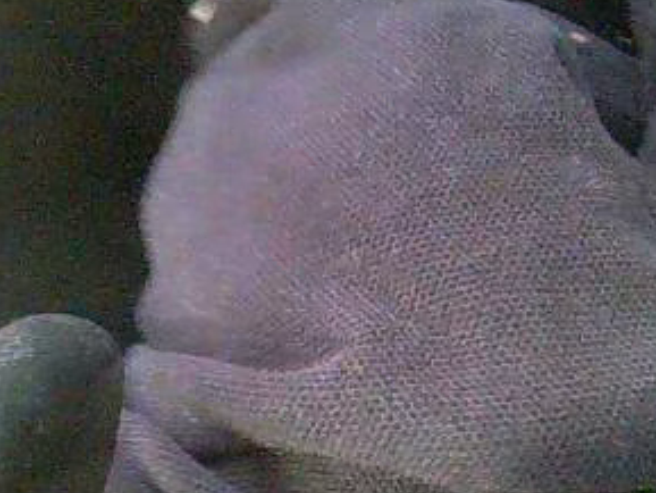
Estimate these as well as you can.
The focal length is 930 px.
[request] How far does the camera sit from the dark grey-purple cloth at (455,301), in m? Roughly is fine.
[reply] Around 0.10 m.
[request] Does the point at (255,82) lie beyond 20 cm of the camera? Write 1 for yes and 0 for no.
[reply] 0
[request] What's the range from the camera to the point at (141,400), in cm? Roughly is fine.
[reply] Close to 12 cm.
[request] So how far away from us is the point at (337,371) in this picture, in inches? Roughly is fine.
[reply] 4 in or so.
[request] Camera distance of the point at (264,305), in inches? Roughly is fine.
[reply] Roughly 5 in.
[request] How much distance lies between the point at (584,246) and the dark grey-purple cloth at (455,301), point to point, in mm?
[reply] approx 16 mm
